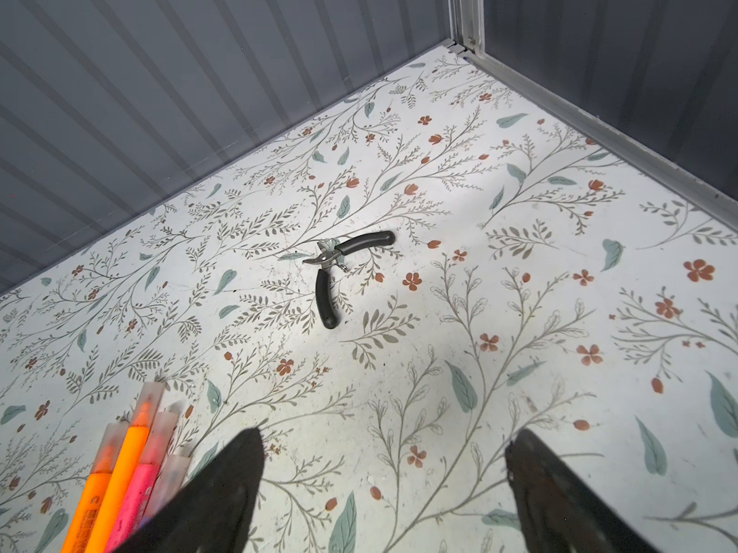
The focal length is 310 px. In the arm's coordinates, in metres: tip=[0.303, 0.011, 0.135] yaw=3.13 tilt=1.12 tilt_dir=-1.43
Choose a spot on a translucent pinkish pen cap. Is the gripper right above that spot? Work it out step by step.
Translucent pinkish pen cap: pixel (167, 417)
Going straight down, the gripper lands at: (442, 479)
Error right in the image ≈ -0.226 m
Error up in the image ≈ 0.046 m
Image right, in the arm's axes = (cos(yaw), sin(yaw)) = (cos(3.13), sin(3.13)) = (-1.000, 0.012)
Image up, in the arm's axes = (-sin(yaw), cos(yaw)) = (-0.012, -1.000)
Move = error right × image right + error up × image up = -0.226 × (-1.000, 0.012) + 0.046 × (-0.012, -1.000) = (0.225, -0.049) m
Target = tip + move = (0.303, 0.011) + (0.225, -0.049) = (0.528, -0.038) m
Length of the move = √(0.225² + (-0.049)²) = 0.230 m
Lined up (within 0.02 m)? 0.230 ≥ 0.02, so no
